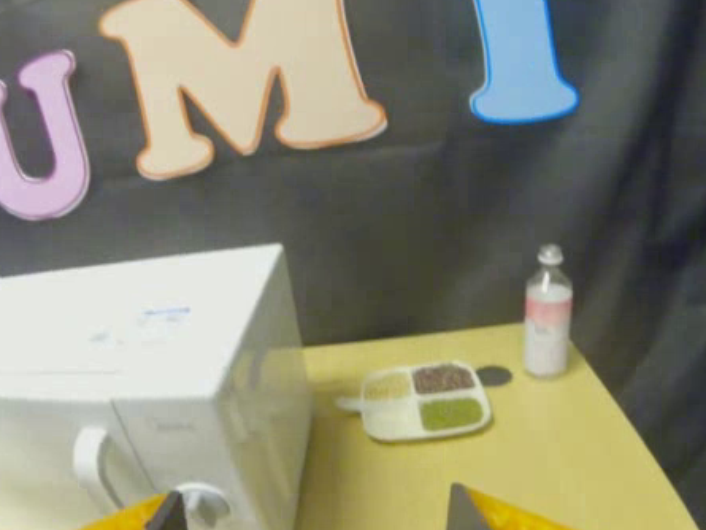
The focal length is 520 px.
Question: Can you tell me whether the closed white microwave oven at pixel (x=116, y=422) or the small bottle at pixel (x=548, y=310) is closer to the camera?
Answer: The closed white microwave oven.

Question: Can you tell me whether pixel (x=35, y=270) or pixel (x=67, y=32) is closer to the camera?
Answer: Pixel (x=67, y=32).

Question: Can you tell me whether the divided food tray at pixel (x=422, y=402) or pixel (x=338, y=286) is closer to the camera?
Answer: The divided food tray at pixel (x=422, y=402).

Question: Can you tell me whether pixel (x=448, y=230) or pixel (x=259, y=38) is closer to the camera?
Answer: Pixel (x=259, y=38).

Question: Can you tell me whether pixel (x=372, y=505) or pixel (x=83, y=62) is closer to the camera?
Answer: Pixel (x=372, y=505).

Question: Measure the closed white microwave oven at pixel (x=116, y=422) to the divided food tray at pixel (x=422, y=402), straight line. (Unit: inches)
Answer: Approx. 15.8 inches.

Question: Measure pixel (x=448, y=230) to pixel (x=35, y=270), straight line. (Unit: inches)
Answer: Approx. 26.9 inches.

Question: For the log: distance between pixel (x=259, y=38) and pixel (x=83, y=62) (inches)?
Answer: Approx. 10.7 inches.

